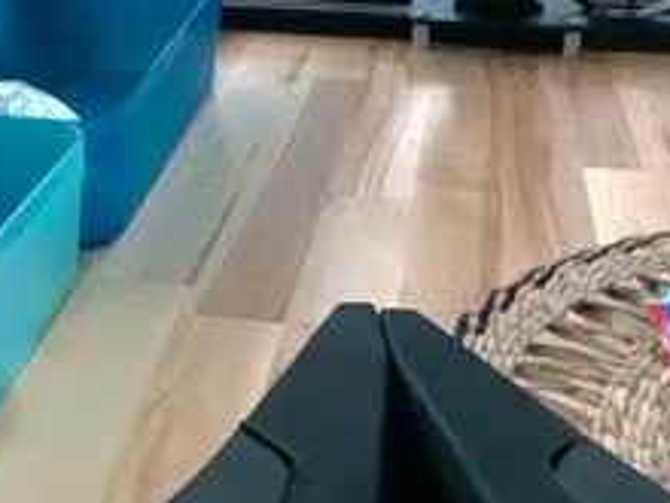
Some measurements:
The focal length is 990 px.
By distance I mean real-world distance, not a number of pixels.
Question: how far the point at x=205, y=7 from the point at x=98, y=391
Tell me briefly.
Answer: approx 11.9in

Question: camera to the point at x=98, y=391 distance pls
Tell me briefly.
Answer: Somewhere near 14.3in.

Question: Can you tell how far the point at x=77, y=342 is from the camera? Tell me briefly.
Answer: About 15.4in.

